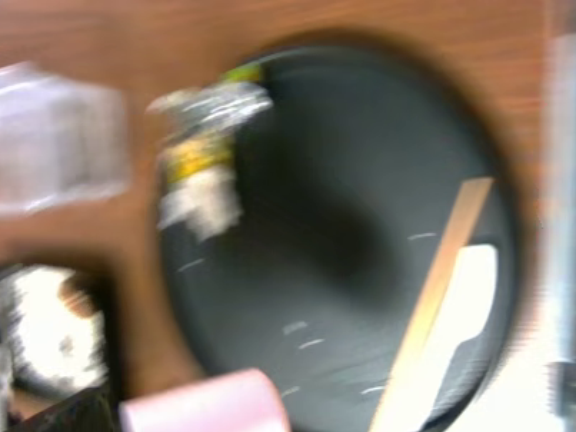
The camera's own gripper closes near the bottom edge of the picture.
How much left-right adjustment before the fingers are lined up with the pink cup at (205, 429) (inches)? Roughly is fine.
Left 3 inches.
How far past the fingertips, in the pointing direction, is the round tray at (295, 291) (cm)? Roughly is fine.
About 30 centimeters.
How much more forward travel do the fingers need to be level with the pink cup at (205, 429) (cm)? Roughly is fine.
About 12 centimeters.
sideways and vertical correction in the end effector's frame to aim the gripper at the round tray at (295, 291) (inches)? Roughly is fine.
Left 2 inches, down 5 inches.
